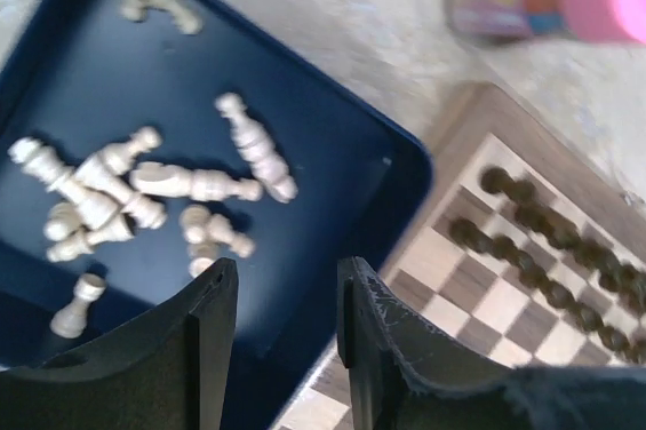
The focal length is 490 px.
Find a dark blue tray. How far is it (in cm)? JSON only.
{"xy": [101, 77], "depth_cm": 24.0}
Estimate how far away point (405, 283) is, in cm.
28.4
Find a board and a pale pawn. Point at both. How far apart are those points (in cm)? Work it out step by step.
Board: pixel (455, 284), depth ≈ 29.3 cm
Pale pawn: pixel (31, 154), depth ≈ 23.0 cm
Gap across the image ≈ 22.9 cm
Depth gap = 29.3 - 23.0 = 6.3 cm
Total distance = sqrt(gap across the image^2 + depth gap^2) = sqrt(22.9^2 + 6.3^2) = 23.8 cm
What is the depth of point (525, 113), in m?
0.276
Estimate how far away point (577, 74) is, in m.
0.307
